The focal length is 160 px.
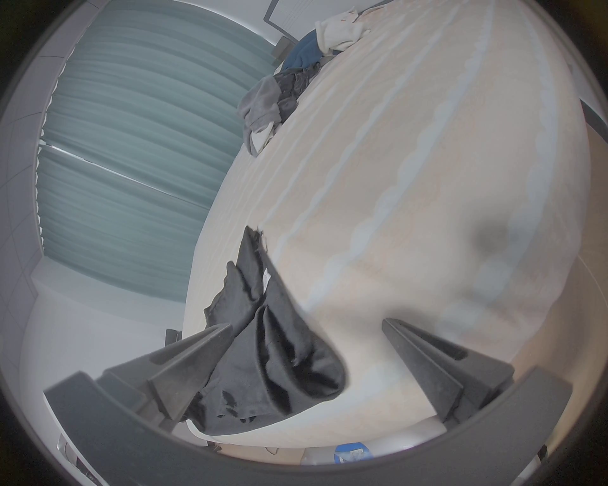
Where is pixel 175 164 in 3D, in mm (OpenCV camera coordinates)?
(-1176, -723, 1174)

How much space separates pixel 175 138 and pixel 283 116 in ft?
4.640

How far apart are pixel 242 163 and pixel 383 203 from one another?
74.6 centimetres

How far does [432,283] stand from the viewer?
69 mm

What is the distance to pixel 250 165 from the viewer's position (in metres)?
0.497

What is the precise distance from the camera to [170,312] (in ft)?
6.067

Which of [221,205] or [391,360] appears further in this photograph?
[221,205]

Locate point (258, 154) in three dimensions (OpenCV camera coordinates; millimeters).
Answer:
(-126, -248, 416)

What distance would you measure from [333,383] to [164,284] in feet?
8.578

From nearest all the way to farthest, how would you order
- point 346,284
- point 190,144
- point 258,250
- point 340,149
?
point 346,284 → point 340,149 → point 258,250 → point 190,144

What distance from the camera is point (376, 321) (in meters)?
0.085

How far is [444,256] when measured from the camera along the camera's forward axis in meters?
0.068

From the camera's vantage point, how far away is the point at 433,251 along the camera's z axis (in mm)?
72

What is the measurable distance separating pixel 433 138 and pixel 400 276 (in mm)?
98

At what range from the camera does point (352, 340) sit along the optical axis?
0.092 metres

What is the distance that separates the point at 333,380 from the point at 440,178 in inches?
5.59

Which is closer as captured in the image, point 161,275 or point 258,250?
point 258,250

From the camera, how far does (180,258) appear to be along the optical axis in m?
1.714

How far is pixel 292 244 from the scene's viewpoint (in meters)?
0.173

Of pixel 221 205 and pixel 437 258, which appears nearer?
pixel 437 258

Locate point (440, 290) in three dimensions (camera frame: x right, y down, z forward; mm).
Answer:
(68, 24, 65)

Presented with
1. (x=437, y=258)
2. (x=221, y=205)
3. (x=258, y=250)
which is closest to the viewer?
(x=437, y=258)

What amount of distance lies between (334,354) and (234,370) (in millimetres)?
157
